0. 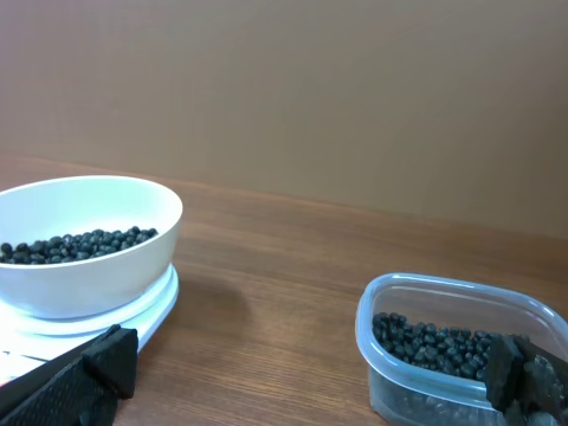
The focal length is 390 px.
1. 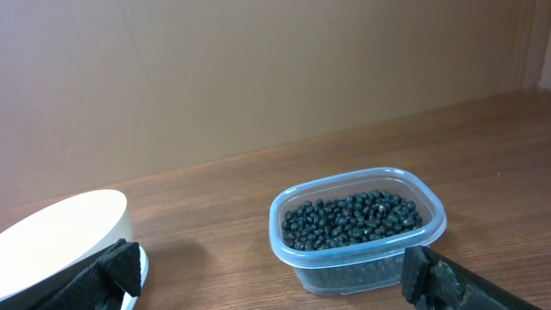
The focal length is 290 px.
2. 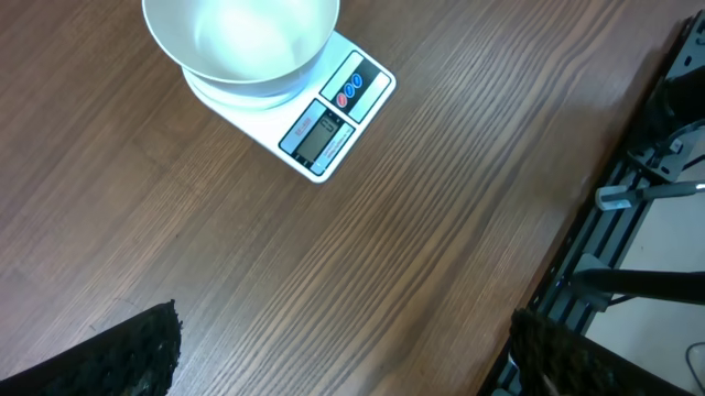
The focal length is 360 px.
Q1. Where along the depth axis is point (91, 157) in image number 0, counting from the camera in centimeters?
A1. 71.1 cm

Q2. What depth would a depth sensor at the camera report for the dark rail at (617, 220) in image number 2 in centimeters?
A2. 40.2 cm

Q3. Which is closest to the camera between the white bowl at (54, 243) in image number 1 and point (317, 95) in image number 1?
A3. The white bowl at (54, 243) in image number 1

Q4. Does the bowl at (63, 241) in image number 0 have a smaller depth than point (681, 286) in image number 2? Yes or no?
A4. No

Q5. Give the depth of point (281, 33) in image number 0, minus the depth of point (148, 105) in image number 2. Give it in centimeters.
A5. 15.8 cm

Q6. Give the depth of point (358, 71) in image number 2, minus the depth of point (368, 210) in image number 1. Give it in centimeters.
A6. 8.1 cm

